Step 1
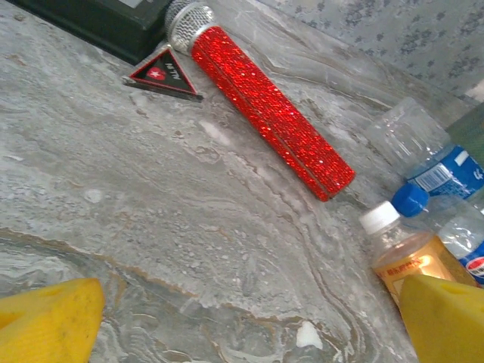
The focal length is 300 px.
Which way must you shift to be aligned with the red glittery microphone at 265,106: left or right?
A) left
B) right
B) right
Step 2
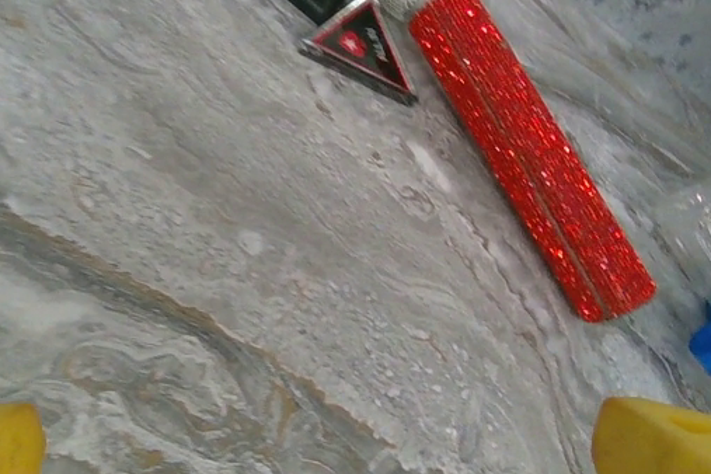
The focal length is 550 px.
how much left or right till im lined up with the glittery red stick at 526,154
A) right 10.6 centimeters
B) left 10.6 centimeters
A) right 10.6 centimeters
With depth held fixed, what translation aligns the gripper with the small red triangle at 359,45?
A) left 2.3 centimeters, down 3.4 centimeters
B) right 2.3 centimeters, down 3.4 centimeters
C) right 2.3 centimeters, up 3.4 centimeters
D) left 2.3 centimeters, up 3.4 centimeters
C) right 2.3 centimeters, up 3.4 centimeters
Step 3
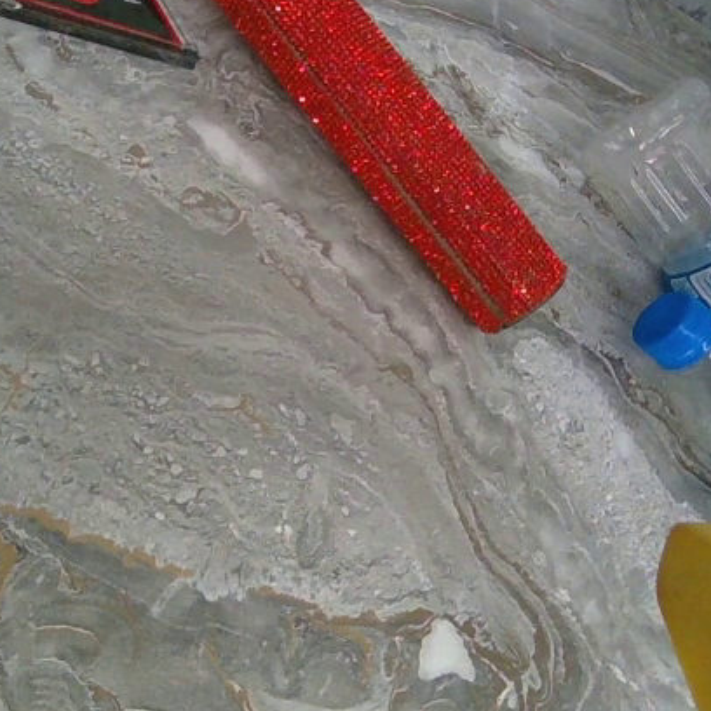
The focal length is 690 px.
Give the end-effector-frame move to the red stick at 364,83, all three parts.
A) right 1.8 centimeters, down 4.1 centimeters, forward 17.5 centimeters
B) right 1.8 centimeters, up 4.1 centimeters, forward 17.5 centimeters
B) right 1.8 centimeters, up 4.1 centimeters, forward 17.5 centimeters
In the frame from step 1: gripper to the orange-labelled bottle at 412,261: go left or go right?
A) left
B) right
B) right
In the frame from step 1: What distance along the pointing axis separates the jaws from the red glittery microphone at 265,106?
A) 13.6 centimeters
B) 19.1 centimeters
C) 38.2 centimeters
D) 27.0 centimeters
B) 19.1 centimeters
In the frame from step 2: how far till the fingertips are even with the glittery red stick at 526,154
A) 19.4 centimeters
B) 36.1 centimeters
A) 19.4 centimeters
